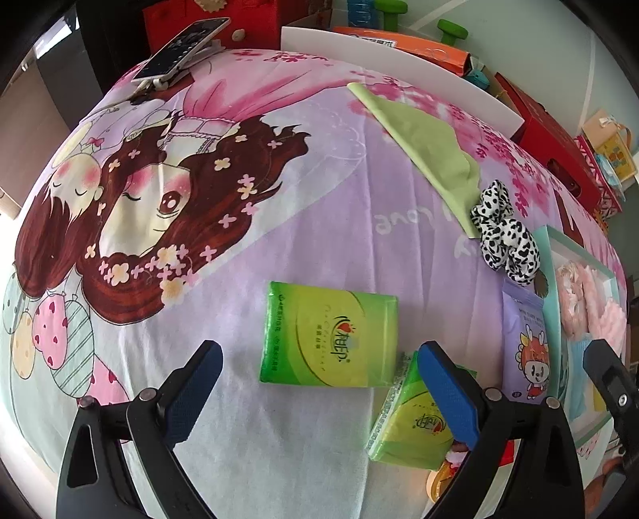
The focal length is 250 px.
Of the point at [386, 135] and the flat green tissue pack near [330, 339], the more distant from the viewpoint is the point at [386, 135].
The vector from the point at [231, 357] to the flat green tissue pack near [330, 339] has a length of 5.6 centimeters.
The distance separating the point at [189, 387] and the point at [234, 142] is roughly 17.5 centimeters.
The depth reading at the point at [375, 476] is 10.7 centimeters.
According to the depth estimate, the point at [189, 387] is 7.6 centimeters from the camera.
